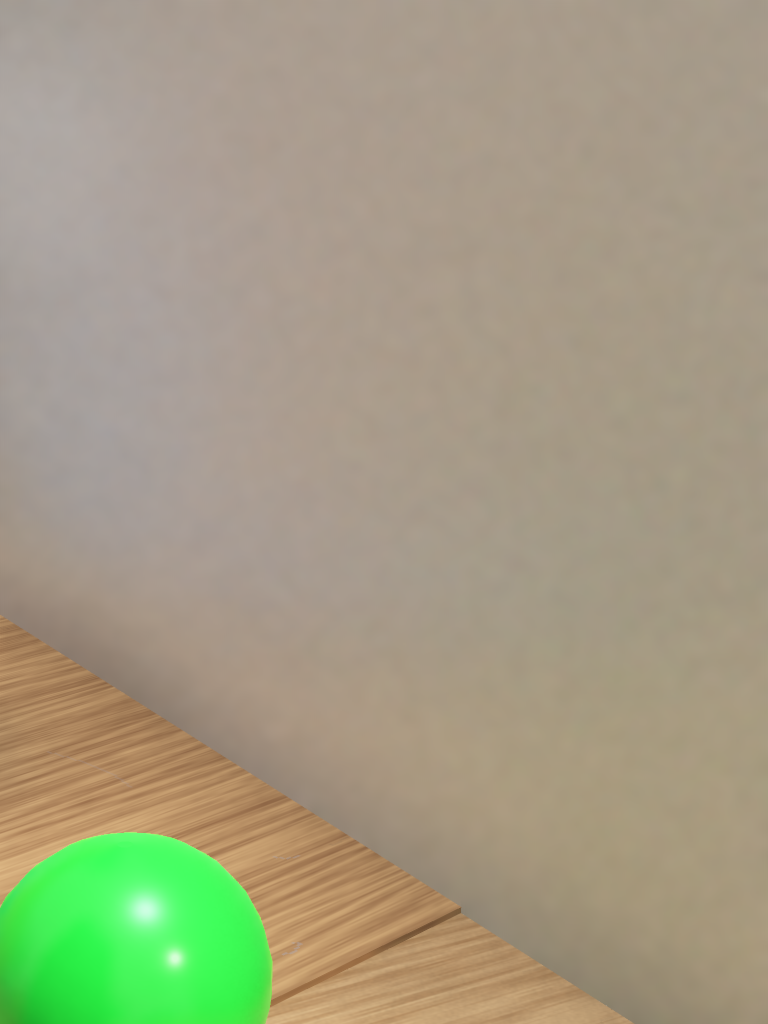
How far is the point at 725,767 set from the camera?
0.253 m

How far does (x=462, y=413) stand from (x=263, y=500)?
0.230 ft

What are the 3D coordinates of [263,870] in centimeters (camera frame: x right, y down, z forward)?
(-2.2, 6.5, 32.4)

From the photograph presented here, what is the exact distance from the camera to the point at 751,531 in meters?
0.244

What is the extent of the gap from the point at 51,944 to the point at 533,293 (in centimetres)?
12.2

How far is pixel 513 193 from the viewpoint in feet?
0.912

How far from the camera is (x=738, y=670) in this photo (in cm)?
24.9

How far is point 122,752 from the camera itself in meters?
0.380

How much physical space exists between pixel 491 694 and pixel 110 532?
14.4cm

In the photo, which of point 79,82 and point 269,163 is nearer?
point 269,163

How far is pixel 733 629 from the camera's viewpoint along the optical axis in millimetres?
249

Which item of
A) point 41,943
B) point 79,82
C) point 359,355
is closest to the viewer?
point 41,943

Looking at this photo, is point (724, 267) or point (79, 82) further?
point (79, 82)

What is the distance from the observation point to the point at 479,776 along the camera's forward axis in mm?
303

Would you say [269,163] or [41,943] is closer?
[41,943]

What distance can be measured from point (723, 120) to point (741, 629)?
0.070 metres

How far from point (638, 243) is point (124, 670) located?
0.662 ft

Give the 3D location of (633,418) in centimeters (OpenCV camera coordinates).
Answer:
(3.7, -1.4, 26.1)

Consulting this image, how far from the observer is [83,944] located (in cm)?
22.5

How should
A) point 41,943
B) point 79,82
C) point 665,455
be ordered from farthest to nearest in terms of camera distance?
point 79,82 > point 665,455 > point 41,943

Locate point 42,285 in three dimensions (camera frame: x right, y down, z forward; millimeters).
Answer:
(-83, -55, 430)

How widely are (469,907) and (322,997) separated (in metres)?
0.038

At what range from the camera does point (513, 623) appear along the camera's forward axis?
0.952 ft
